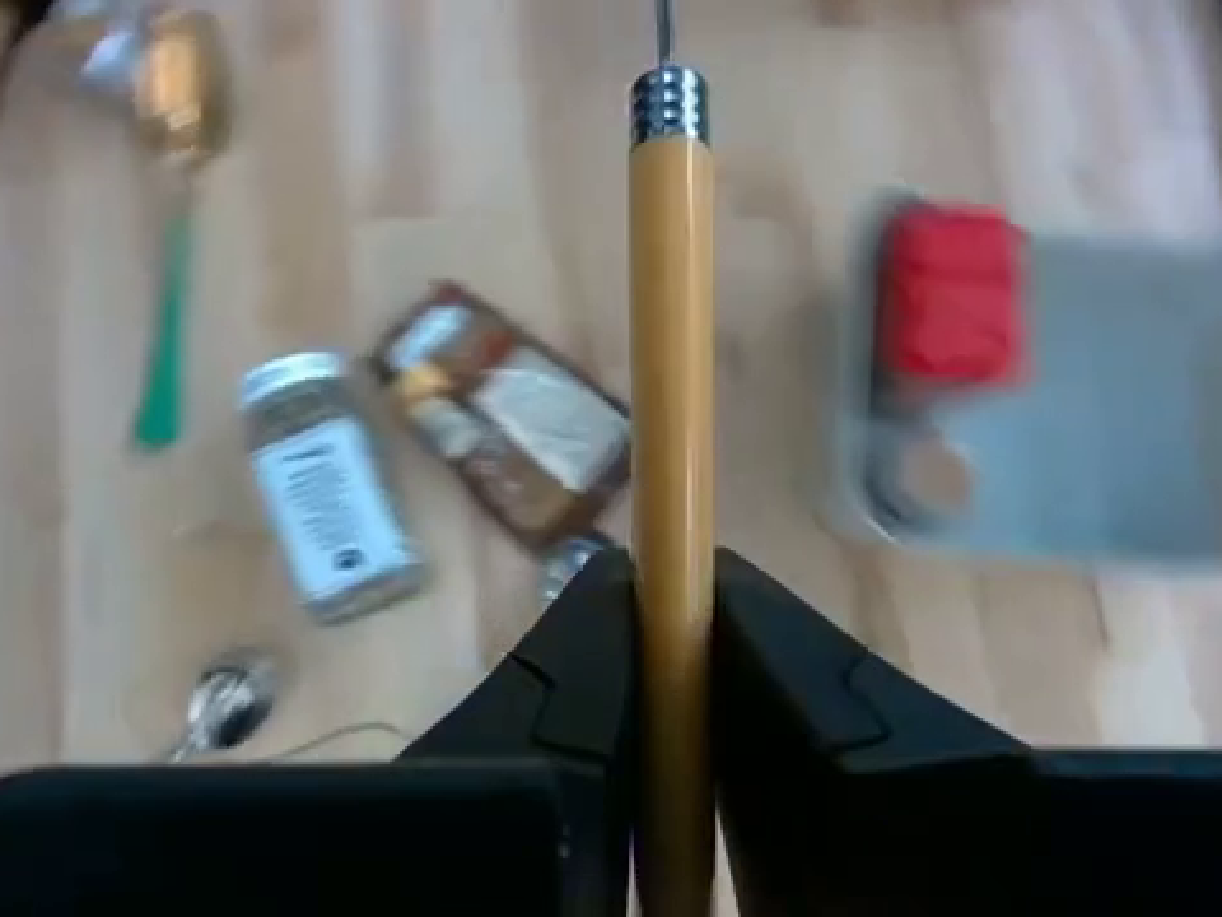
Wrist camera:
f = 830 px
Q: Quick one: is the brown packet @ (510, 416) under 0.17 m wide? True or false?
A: true
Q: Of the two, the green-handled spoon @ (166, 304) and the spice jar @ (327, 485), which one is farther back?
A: The green-handled spoon is further away.
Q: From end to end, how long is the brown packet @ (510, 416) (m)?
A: It measures roughly 0.119 m.
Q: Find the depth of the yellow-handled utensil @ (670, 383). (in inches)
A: Around 3.4 in.
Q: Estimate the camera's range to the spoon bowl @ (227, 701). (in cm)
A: I'd estimate 33.6 cm.
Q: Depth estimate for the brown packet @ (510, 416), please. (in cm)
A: The brown packet @ (510, 416) sits about 36.4 cm away.
